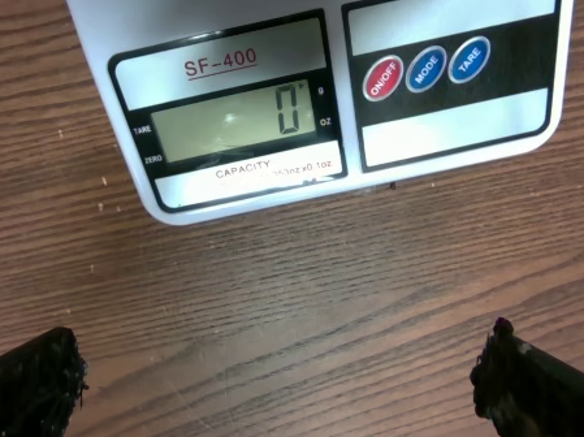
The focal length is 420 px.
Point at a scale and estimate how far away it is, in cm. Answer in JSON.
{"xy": [297, 87], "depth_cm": 13.7}
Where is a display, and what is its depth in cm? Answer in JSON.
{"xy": [225, 124], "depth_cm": 14.1}
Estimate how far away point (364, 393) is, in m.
0.20
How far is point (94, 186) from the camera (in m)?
0.16
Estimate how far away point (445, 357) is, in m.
0.20
